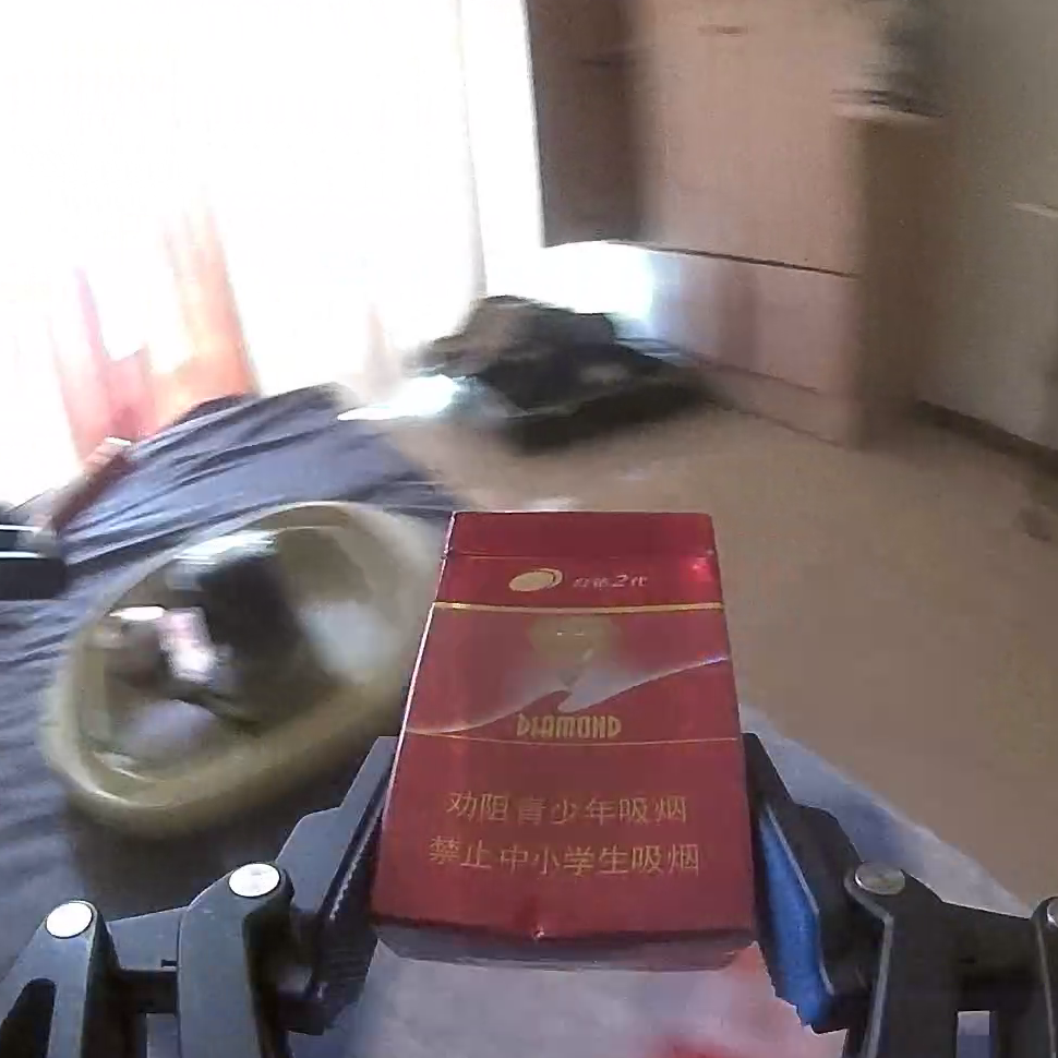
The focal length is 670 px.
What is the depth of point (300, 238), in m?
1.489
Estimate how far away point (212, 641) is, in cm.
31.7
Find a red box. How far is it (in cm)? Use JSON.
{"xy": [566, 813], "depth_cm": 9.2}
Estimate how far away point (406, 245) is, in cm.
168.5
